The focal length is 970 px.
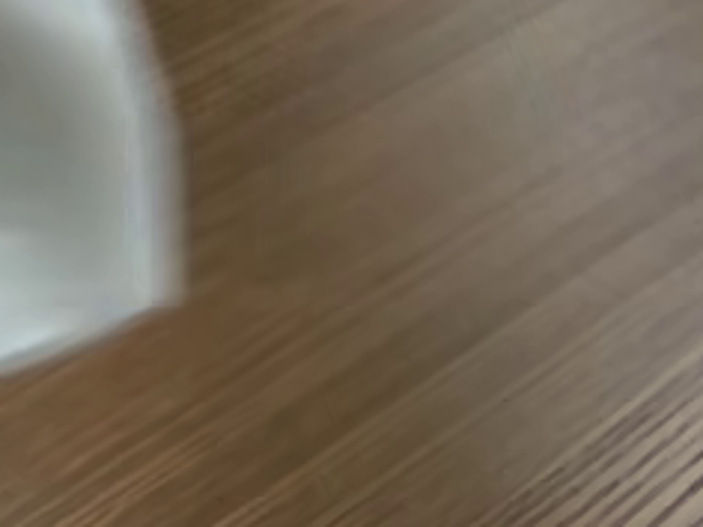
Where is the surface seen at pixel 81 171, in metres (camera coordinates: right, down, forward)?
(-0.060, -0.021, 0.214)

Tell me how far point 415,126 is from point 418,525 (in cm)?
9.7

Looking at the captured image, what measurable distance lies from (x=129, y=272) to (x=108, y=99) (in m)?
0.04

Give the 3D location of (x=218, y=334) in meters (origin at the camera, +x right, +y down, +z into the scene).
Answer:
(-0.031, 0.016, 0.220)

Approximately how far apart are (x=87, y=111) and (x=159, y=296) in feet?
0.15

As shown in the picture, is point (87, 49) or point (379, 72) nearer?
point (87, 49)

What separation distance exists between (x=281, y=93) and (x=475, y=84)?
1.99 inches

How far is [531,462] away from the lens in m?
0.24

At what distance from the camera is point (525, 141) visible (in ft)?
0.82

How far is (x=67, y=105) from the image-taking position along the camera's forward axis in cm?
21.4

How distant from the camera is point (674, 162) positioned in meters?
0.26

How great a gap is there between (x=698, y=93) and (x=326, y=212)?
112 millimetres

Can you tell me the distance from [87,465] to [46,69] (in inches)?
3.47

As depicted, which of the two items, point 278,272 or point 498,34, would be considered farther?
point 498,34

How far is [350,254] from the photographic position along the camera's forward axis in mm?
231

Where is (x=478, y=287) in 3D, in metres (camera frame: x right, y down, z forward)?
(0.031, 0.006, 0.241)

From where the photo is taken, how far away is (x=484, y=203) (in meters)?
0.24

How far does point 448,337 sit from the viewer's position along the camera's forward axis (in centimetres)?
23.7

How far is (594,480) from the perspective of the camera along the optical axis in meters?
0.25

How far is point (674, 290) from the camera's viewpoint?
259 mm

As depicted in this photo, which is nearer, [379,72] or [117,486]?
[117,486]
